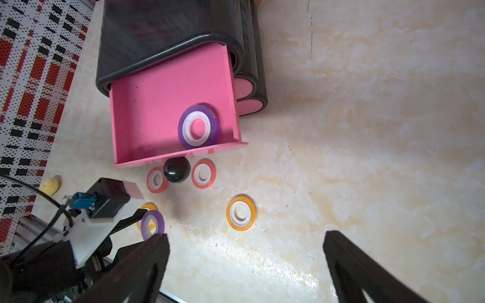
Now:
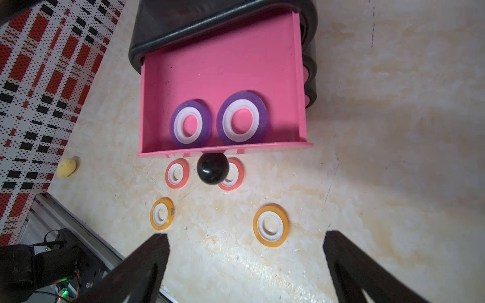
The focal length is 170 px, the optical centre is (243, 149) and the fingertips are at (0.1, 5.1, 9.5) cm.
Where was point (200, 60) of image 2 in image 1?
[160, 80]
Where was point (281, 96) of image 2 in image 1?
[225, 106]
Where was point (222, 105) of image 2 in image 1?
[181, 116]
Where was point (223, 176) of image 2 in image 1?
[186, 175]
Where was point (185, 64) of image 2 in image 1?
[148, 84]
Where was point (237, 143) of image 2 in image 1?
[194, 147]
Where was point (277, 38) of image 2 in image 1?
[215, 62]
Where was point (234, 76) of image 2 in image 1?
[189, 92]
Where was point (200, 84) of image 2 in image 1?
[162, 101]
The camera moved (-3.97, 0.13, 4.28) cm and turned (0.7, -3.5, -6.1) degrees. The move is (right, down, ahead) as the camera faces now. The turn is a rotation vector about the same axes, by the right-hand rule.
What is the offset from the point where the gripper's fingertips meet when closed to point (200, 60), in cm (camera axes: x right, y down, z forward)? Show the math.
Match in image 1: (160, 80)
Lens distortion: small
Without the rotation = (160, 80) rotated by (-0.7, 3.5, 6.1) degrees = (180, 77)
Disparity in x = 180 - 200 = -20 px
Pixels from centre = 180 - 243 = -63 px
Depth = (focal length * move right - pixels from centre * move ahead) / disparity = (170 * (-3.97) - (-63) * 4.28) / (-20) = (-674.9 - (-269.64)) / (-20) = -405.26 / (-20) = 20.3 cm
Right of the camera ~ -5.2 cm
Down from the camera ~ -9.8 cm
Offset = (right, down, depth) - fingertips = (-5.2, -9.8, 20.3) - (0.1, 5.1, 9.5) = (-5.3, -14.9, 10.8) cm
Between the fingers? no
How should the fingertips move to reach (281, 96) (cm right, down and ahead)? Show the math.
Match in image 1: (225, 106)
Lens distortion: small
Without the rotation = (225, 106) rotated by (-0.7, 3.5, 6.1) degrees = (240, 107)
Disparity in x = 240 - 281 = -41 px
Pixels from centre = 240 - 243 = -3 px
Depth = (focal length * move right - pixels from centre * move ahead) / disparity = (170 * (-3.97) - (-3) * 4.28) / (-41) = (-674.9 - (-12.84)) / (-41) = -662.06 / (-41) = 16.1 cm
Right of the camera ~ 3.6 cm
Down from the camera ~ -4.7 cm
Offset = (right, down, depth) - fingertips = (3.6, -4.7, 16.1) - (0.1, 5.1, 9.5) = (3.5, -9.8, 6.6) cm
Between the fingers? no
